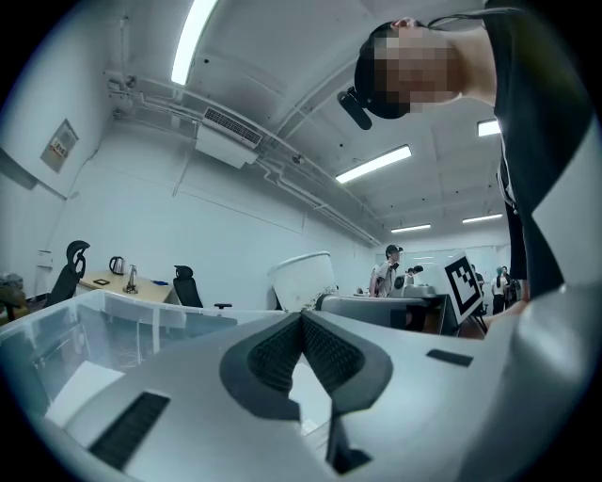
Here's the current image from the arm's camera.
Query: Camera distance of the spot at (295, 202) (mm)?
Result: Depth: 3178 millimetres.
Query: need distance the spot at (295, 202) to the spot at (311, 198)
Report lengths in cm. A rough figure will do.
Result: About 54 centimetres apart.
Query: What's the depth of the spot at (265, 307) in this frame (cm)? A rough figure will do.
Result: 243 centimetres from the camera.
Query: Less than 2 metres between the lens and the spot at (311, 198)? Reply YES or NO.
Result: NO
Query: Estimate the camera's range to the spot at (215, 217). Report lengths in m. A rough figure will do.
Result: The camera is 2.07 metres from the spot at (215, 217).
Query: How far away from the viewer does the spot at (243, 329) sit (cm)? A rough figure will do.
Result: About 7 centimetres from the camera.
